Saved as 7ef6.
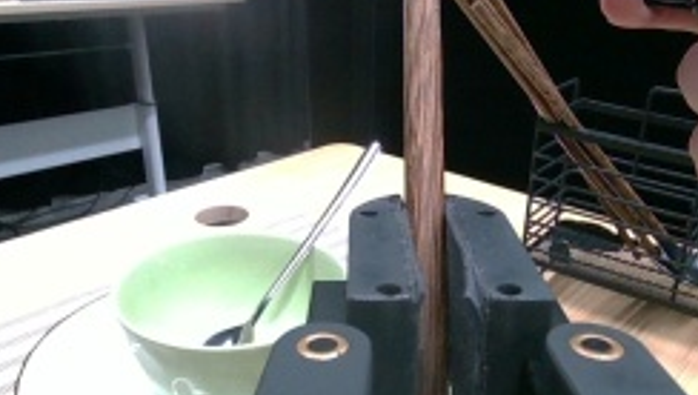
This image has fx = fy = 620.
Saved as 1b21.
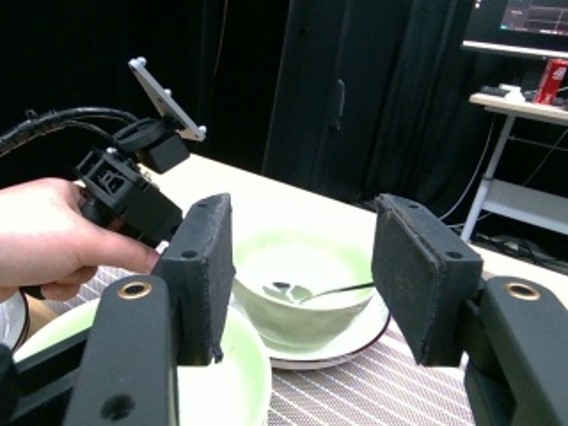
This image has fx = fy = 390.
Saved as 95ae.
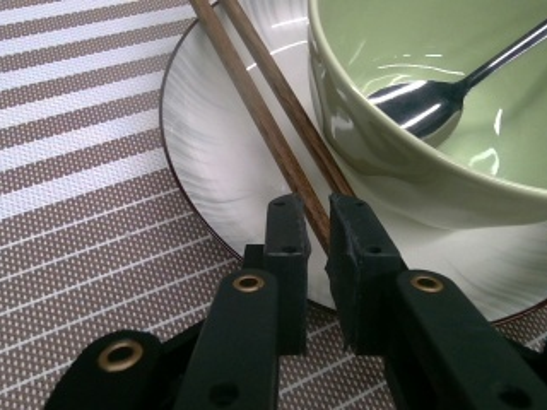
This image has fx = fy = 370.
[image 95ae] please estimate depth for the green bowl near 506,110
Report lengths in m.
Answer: about 0.163 m
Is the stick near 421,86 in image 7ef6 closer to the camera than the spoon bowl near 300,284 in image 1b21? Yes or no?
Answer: yes
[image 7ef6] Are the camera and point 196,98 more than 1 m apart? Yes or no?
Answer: yes
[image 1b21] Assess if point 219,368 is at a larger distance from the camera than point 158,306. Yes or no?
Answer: yes
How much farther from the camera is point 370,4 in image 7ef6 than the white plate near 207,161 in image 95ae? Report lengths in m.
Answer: 1.437 m
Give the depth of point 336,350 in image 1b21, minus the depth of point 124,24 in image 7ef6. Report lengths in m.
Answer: -1.835 m
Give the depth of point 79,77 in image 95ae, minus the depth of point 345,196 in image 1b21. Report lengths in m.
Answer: -1.922 m
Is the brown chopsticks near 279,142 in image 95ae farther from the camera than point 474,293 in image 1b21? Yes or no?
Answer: yes
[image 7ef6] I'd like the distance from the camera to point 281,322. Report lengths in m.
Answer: about 0.366 m
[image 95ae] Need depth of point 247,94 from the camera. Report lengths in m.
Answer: about 0.136 m
